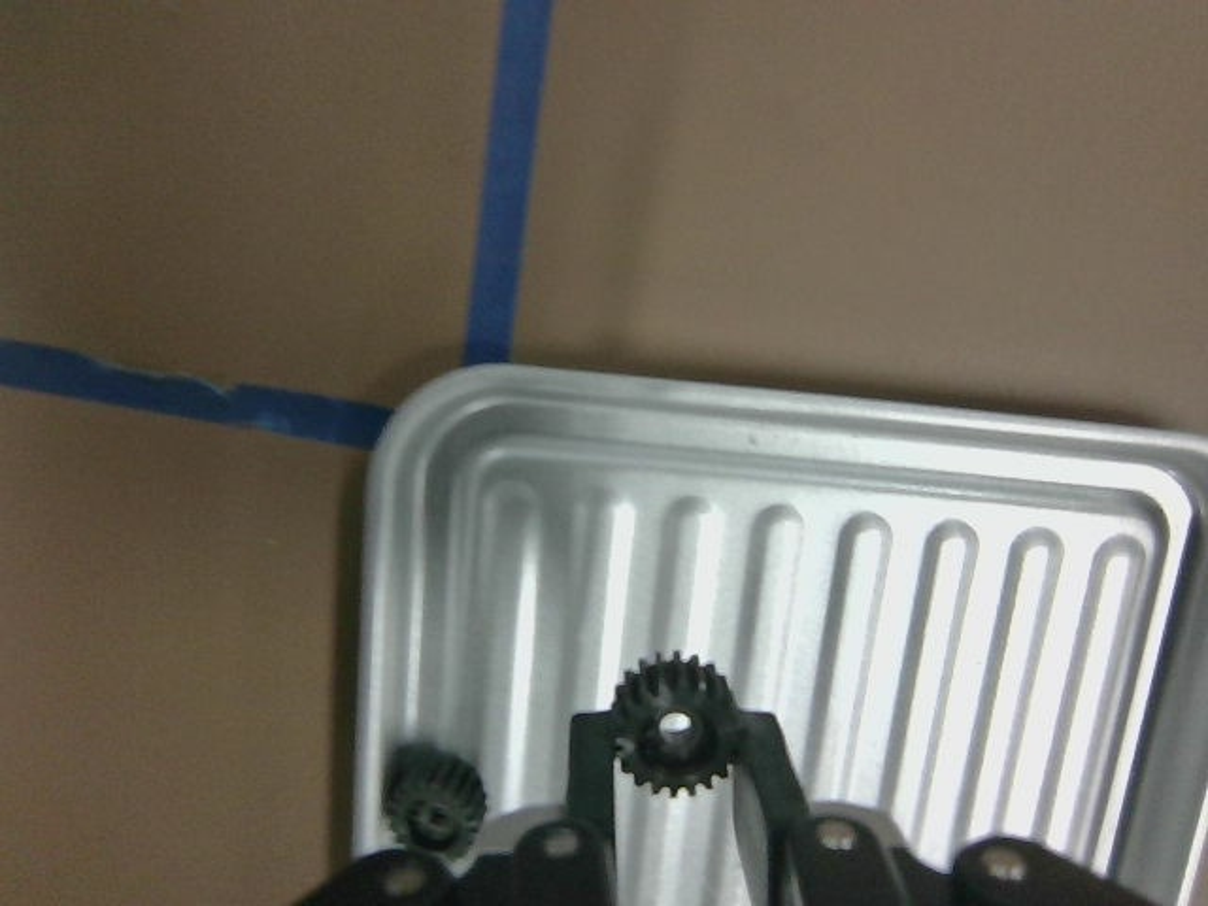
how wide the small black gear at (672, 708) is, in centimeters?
2.1 centimeters

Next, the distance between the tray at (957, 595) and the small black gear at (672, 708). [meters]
0.102 meters

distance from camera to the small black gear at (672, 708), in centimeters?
15.3 centimeters

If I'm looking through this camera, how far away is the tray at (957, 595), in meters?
0.220 meters

